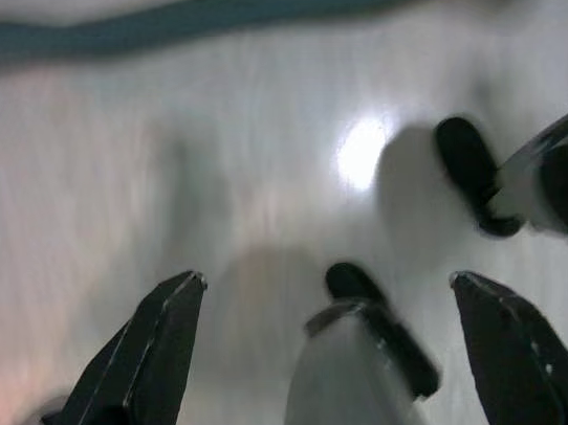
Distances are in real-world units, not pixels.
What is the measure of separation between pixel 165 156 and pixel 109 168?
8.5 centimetres

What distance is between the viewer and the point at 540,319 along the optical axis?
8.0 centimetres

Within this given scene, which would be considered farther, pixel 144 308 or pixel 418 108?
pixel 418 108

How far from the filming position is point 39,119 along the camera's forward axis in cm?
63.0

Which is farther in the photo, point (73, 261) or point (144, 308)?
point (73, 261)

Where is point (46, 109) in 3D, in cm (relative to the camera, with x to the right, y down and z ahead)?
(-34.3, -15.0, 62.7)

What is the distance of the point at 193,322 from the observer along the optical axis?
10.3 cm

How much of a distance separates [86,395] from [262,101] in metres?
0.569

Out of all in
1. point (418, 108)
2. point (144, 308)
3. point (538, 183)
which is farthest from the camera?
point (418, 108)

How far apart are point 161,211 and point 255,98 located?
0.213 metres

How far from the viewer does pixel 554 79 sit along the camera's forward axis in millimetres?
582

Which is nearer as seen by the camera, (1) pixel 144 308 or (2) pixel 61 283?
(1) pixel 144 308

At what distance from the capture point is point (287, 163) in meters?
0.612

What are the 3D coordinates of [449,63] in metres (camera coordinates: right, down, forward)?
(0.231, -0.209, 0.587)

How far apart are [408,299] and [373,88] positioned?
308mm

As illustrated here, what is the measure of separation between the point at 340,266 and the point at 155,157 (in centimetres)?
31.0

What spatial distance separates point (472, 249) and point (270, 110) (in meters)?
0.352

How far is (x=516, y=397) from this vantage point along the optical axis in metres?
0.076

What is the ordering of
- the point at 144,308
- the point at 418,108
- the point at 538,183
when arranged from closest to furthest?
the point at 144,308 → the point at 538,183 → the point at 418,108

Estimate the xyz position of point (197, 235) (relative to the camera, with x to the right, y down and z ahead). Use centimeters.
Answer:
(-12.6, 3.3, 62.9)

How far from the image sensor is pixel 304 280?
0.619 m

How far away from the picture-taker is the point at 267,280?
62.4 cm

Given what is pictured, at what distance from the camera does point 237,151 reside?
0.615 meters
